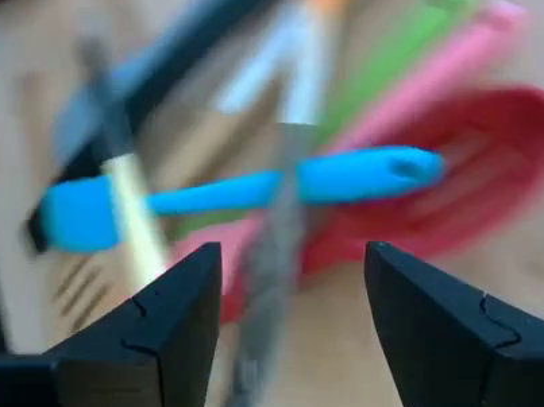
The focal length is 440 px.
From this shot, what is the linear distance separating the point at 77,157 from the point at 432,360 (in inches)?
8.73

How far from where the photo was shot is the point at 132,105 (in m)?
0.222

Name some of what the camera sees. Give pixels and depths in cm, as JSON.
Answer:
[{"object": "teal spatula", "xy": [236, 194], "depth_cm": 18.3}, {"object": "red spoon", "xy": [466, 152], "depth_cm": 15.5}]

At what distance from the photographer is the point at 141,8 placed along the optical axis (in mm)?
258

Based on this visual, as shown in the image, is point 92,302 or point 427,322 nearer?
point 427,322

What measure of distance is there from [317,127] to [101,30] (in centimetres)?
17.2

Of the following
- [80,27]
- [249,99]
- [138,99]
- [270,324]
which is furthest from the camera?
[80,27]

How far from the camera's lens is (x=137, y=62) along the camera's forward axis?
231 mm

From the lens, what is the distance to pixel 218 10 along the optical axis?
20.6cm

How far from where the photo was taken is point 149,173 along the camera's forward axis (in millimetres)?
219

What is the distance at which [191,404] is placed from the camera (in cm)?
7.7

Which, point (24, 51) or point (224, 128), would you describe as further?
point (24, 51)

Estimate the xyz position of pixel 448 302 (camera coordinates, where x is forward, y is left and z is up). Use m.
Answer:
(0.075, -0.030, -0.017)

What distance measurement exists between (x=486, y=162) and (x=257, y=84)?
9.8cm

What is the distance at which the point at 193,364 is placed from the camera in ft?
0.254

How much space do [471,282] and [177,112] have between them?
0.162 m

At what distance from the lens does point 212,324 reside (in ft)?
0.301

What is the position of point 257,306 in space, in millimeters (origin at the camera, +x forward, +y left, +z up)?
(171, 6, -40)
